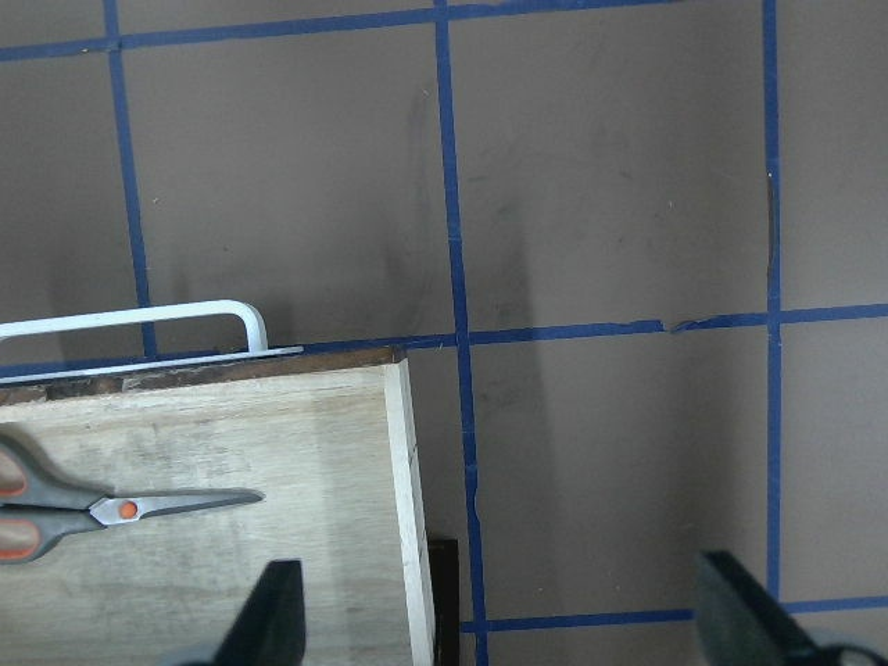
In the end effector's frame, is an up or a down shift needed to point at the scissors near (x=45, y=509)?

Down

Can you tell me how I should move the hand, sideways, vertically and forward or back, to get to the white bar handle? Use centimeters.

Left: 15.3 centimetres / up: 5.2 centimetres / forward: 22.3 centimetres

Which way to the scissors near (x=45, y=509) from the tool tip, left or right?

Left

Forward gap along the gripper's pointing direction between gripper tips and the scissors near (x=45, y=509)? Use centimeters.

About 23.6 centimetres

